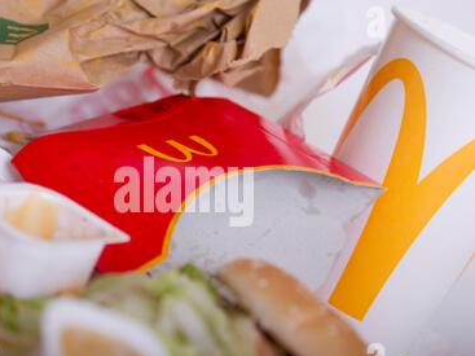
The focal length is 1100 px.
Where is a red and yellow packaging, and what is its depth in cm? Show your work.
Position in the image: (163, 148)
Edges: (26, 179), (368, 179)
Span in the image = 368 - 26 = 342 px
Actual span: about 11.6 cm
Distance = focal length * actual span / span in the image = 1100 * 11.6 / 342 = 37.3 cm
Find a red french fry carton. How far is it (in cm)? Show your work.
Position in the image: (202, 187)
Edges: (18, 153), (357, 212)
Span in the image = sqrt((357 - 18)^2 + (212 - 153)^2) = 344 px
Actual span: about 11.4 cm
Distance = focal length * actual span / span in the image = 1100 * 11.4 / 344 = 36.5 cm
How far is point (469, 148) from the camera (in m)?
0.384
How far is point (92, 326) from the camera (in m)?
0.258
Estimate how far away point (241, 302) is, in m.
0.299
